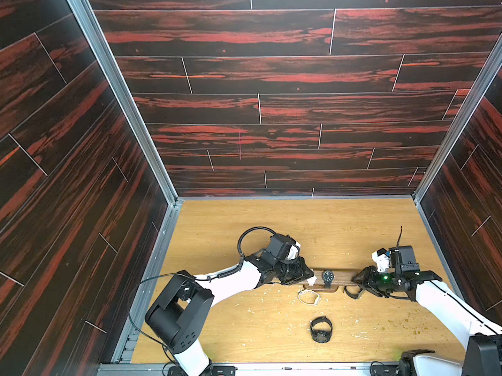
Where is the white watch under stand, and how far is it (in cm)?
(317, 300), 88.0 cm
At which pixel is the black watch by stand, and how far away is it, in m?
(345, 289), 0.924 m
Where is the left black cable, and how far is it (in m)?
(249, 228), 0.865 m
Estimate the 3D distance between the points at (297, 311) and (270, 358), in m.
0.170
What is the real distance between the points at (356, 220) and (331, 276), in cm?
37.6
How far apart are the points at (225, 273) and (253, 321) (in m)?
0.376
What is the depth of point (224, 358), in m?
0.796
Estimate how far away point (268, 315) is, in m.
0.877
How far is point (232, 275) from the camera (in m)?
0.566
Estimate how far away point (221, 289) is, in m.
0.518
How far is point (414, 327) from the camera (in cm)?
85.0
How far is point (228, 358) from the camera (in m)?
0.796
